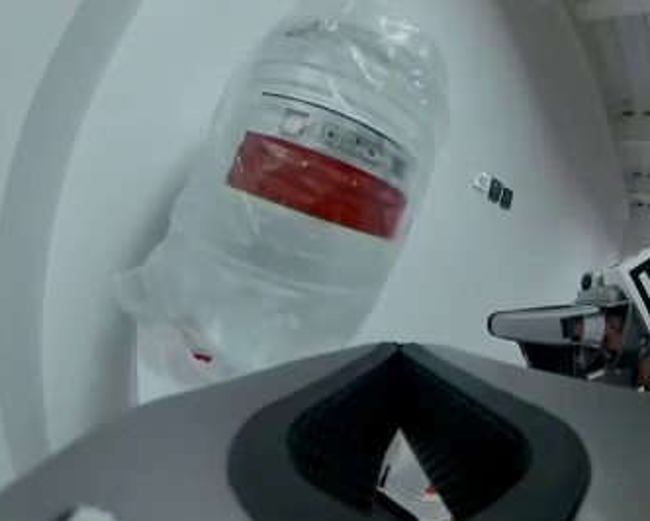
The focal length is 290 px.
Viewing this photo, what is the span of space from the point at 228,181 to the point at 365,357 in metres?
0.274

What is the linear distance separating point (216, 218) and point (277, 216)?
73 mm

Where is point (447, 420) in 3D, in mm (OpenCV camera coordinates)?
(35, 51, 84)

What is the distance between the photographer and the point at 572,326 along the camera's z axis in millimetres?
242

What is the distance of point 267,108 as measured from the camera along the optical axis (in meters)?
0.300

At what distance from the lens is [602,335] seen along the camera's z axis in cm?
22.3

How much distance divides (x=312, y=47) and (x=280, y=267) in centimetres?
24.0

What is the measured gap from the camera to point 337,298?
0.348 m

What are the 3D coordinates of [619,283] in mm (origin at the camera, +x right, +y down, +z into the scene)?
(288, 38, 210)

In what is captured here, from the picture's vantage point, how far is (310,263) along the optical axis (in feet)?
0.992

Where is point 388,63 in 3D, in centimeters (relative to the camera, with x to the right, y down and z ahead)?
(6.4, -21.8, 27.6)

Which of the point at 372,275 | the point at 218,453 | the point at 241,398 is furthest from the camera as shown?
the point at 372,275

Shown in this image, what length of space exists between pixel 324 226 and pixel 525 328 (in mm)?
241

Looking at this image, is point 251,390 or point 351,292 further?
point 351,292

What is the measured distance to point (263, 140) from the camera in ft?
0.984

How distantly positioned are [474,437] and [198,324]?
0.307 metres

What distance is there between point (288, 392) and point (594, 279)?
36.2 centimetres

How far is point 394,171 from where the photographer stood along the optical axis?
32.5 cm

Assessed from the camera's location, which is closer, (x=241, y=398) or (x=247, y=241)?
(x=241, y=398)

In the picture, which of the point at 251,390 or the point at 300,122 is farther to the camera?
the point at 300,122

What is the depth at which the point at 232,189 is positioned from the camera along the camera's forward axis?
31.4cm

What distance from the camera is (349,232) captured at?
1.034 ft

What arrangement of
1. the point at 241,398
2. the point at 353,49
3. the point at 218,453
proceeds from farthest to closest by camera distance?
the point at 353,49 > the point at 241,398 > the point at 218,453
